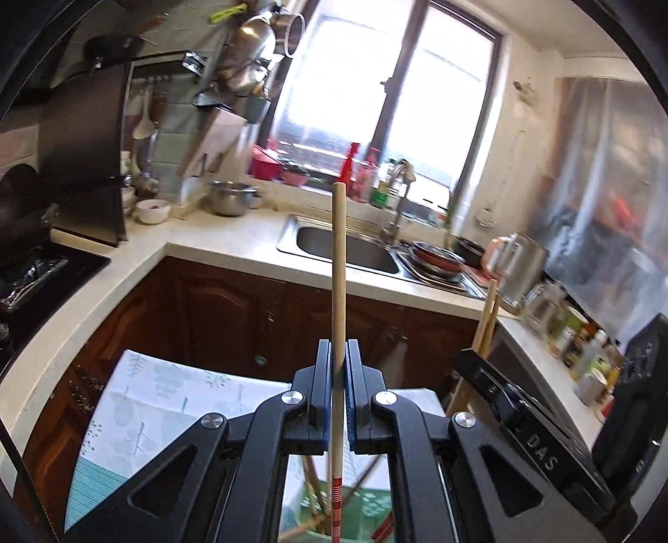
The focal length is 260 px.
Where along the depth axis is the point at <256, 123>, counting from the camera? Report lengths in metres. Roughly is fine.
0.84
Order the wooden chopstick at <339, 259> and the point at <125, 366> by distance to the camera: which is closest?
wooden chopstick at <339, 259>
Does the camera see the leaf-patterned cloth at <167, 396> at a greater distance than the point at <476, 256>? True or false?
false
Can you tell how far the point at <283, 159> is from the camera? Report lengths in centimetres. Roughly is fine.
108
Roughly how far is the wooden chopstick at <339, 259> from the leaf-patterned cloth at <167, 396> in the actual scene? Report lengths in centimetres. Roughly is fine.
39
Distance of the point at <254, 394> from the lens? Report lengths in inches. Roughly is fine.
16
